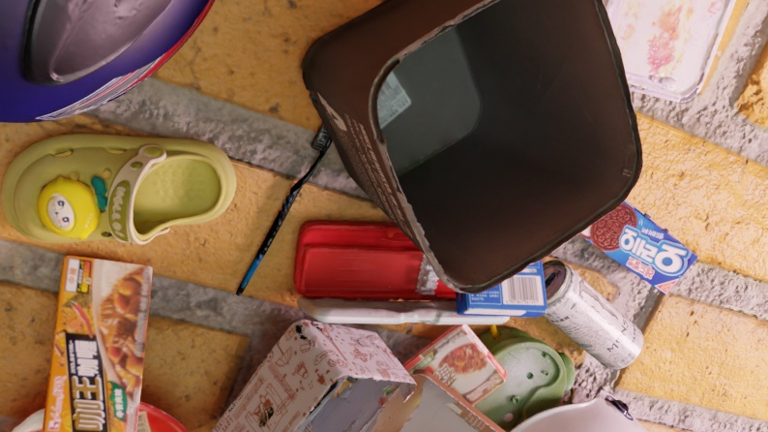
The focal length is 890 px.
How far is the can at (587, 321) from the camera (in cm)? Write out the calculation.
Opposite edges: (543, 266), (640, 354)
True size ≈ 14.2 cm
Size in the image = √((640 - 543)² + (354 - 266)²) = 131 px
Depth = focal length · true size / size in the image = 890 · 14.2 / 131 = 96.5 cm
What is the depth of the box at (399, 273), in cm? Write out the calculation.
Opposite edges: (313, 317), (508, 317)
True size ≈ 18.6 cm
Size in the image = 508 - 313 = 195 px
Depth = focal length · true size / size in the image = 890 · 18.6 / 195 = 84.9 cm
